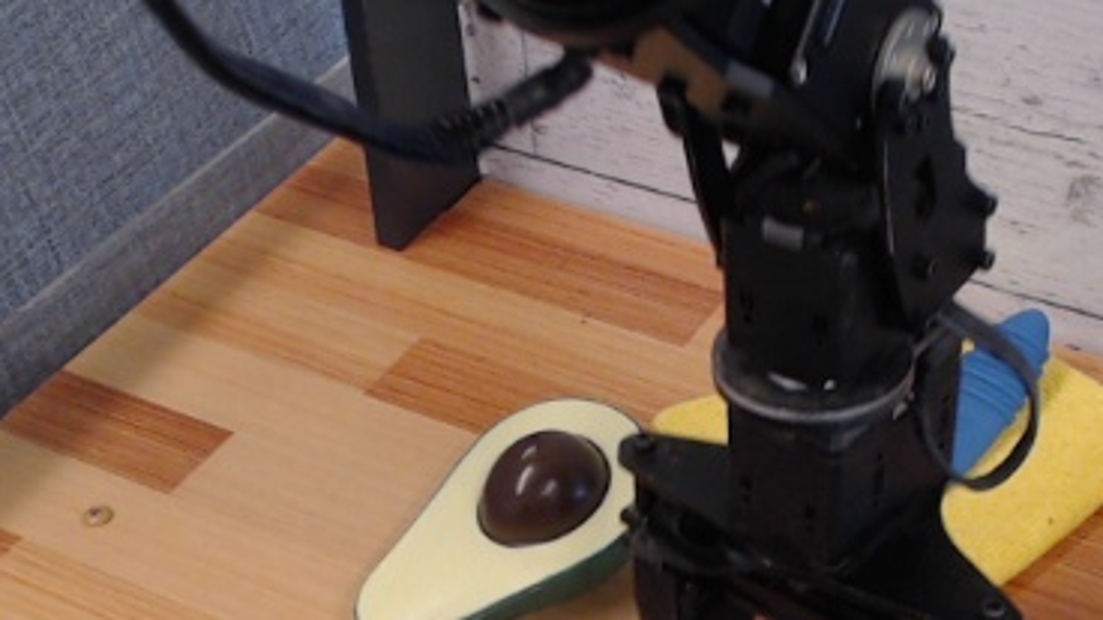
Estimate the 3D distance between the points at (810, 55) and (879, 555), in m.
0.129
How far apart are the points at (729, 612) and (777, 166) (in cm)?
12.3
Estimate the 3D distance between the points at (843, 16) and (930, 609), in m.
0.129
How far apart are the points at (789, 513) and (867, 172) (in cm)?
7.0
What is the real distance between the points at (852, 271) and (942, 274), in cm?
2.4
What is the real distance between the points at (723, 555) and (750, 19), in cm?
16.0
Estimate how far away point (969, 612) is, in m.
0.362
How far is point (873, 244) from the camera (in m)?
0.327
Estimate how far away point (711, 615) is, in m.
0.421
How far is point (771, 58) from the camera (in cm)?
27.3
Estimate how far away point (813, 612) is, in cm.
39.1
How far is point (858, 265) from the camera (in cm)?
32.4
